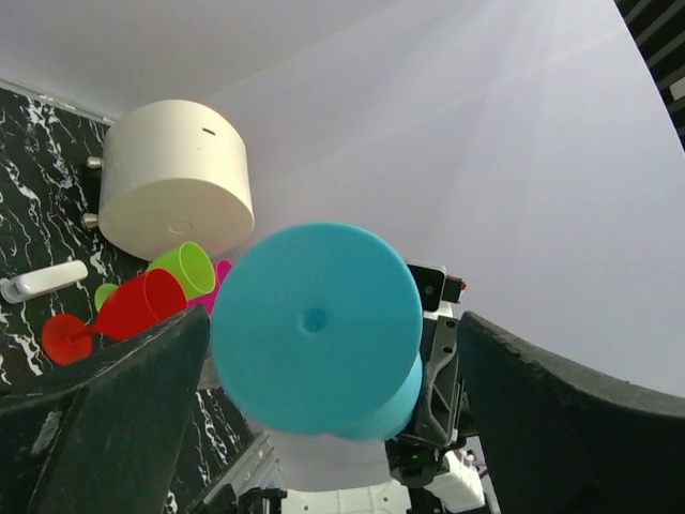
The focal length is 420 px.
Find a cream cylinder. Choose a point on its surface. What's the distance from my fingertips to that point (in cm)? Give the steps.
Where the fingertips would meet: pixel (329, 313), depth ≈ 14.9 cm
Cream cylinder: pixel (174, 187), depth ≈ 61.0 cm
Forward = object depth - fingertip depth = 61.0 - 14.9 = 46.1 cm
Right of the fingertips ≈ -23.1 cm
Down from the fingertips ≈ -12.4 cm
Straight-line distance = sqrt(forward^2 + right^2 + down^2) = sqrt(46.1^2 + (-23.1)^2 + (-12.4)^2) = 53.0 cm
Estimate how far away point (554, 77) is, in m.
0.744
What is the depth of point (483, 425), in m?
0.117
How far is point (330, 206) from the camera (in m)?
0.870
